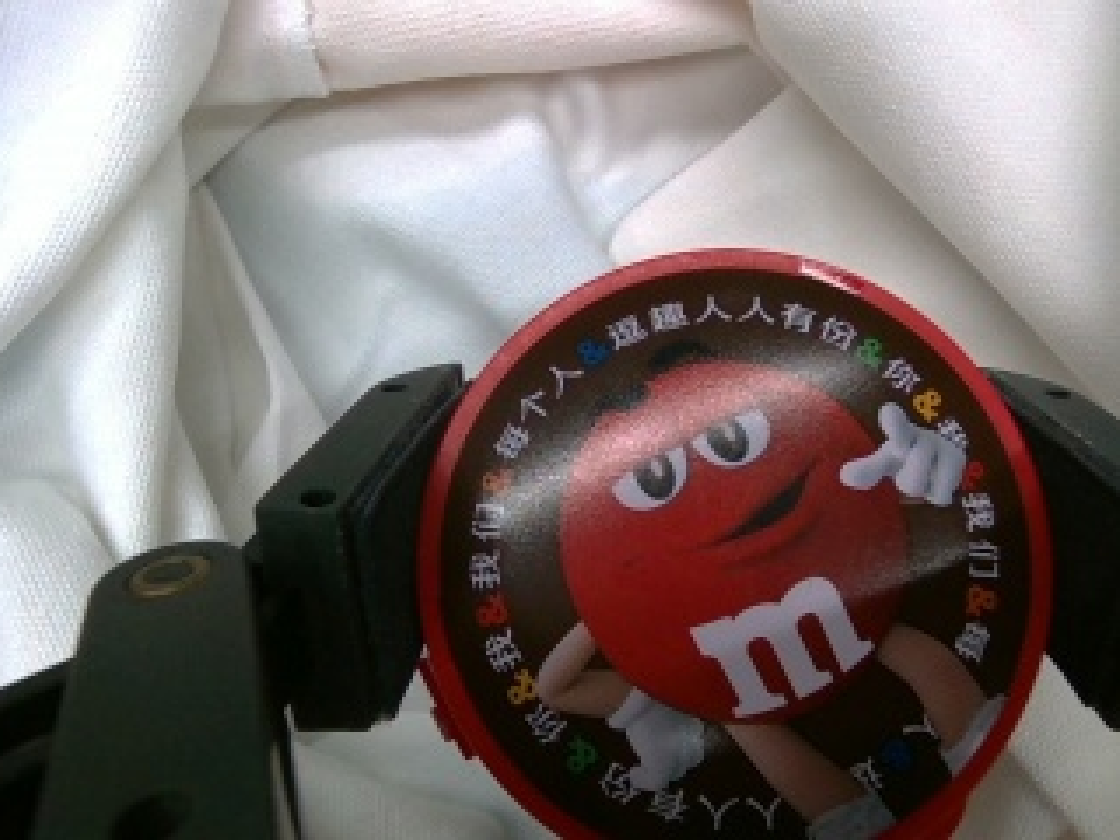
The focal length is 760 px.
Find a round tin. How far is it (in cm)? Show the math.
Position in the image: (733, 558)
Edge pixels: (421, 544), (1048, 544)
Apparent size = 1048 - 421 = 627 px
Real size ≈ 6.7 cm
Distance from the camera = focal length × real size / apparent size = 760 × 6.7 / 627 = 8.1 cm
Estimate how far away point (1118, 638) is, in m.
0.08
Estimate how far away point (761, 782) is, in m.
0.08
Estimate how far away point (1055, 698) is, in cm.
12.4
